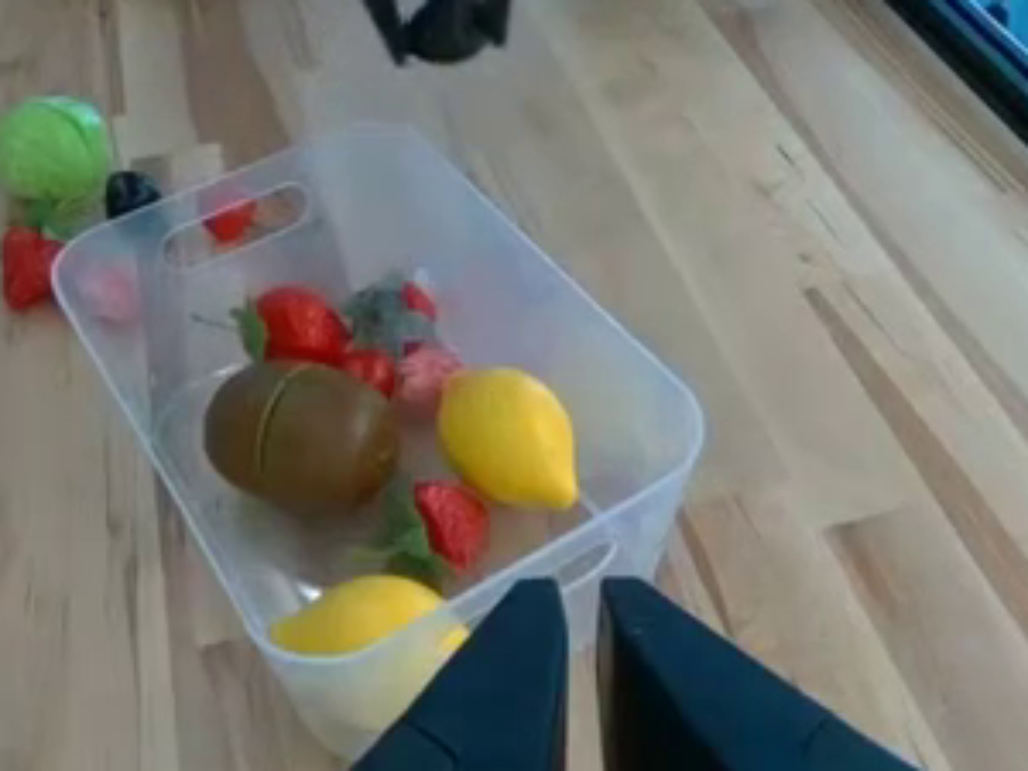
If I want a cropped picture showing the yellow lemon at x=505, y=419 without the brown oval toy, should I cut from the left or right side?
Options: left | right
left
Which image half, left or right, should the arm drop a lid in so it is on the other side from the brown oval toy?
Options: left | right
right
